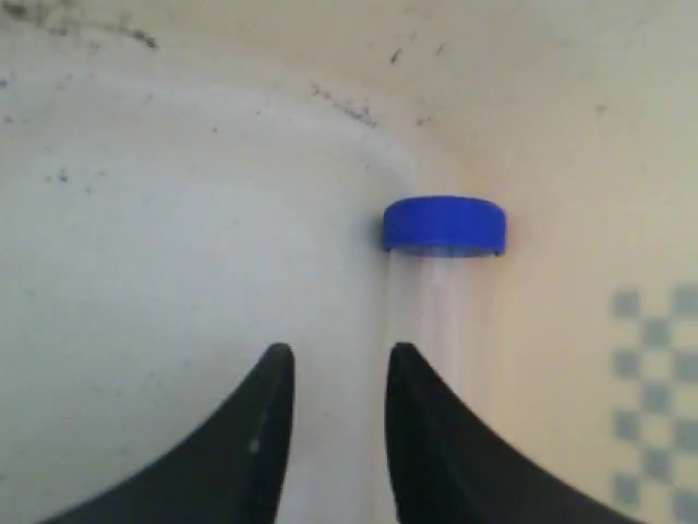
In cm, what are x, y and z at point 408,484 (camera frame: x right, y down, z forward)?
(1.1, 4.4, 9.6)

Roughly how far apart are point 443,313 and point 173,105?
0.095 metres

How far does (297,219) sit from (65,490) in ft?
0.271

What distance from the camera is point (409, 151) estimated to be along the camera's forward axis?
0.164m

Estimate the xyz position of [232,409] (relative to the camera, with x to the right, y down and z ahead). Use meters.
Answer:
(-0.018, 0.028, 0.087)

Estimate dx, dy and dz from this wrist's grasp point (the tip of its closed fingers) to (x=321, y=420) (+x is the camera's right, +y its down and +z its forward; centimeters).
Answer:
(-0.6, 1.6, 2.2)

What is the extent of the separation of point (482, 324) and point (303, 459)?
0.064 m

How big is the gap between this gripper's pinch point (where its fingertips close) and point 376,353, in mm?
32

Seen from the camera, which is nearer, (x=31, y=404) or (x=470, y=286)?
(x=31, y=404)

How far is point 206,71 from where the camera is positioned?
146 millimetres

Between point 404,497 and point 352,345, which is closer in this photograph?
point 404,497

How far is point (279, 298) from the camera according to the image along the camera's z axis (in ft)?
0.471

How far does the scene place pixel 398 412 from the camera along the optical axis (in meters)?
0.104

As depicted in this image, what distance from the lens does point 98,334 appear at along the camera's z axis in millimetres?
126

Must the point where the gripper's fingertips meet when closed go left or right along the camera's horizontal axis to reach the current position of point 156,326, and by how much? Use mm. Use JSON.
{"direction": "left", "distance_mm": 46}

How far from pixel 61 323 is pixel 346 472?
3.13 inches

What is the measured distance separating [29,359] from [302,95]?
3.72 inches

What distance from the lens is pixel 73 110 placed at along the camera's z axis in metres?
0.133

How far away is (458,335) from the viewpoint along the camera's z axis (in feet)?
0.525

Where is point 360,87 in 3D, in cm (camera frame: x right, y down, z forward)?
(0.4, -4.2, 15.2)

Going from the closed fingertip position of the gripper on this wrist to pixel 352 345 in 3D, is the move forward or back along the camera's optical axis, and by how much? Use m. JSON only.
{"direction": "forward", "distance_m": 0.029}

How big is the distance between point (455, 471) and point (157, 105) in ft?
0.375

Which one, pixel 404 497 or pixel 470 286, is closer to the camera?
pixel 404 497

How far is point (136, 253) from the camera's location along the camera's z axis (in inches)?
5.20

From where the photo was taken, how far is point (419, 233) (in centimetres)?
14.1
